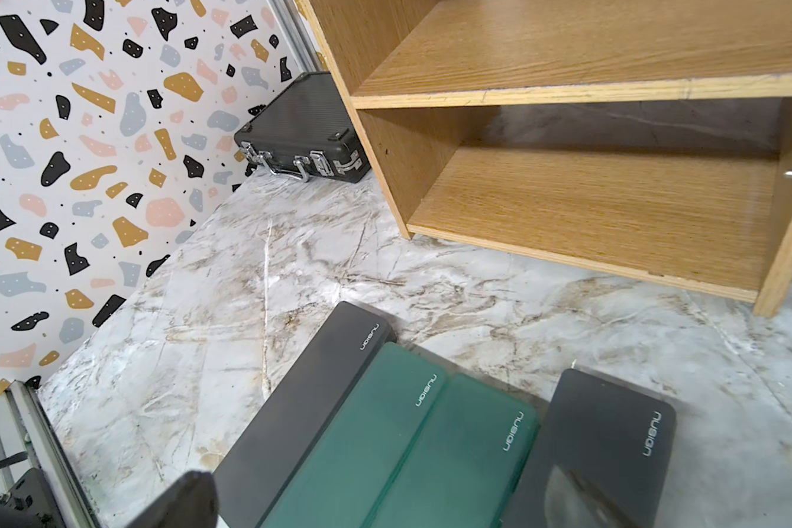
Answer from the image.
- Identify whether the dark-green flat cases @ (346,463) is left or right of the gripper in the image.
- Left.
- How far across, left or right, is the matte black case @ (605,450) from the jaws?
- Right by 0.133 m.
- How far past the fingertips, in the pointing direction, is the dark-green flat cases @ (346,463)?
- 0.142 m.
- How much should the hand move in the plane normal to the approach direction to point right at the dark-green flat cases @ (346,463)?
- Left by 0.029 m and down by 0.170 m.
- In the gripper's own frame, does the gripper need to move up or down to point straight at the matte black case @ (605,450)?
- Down.
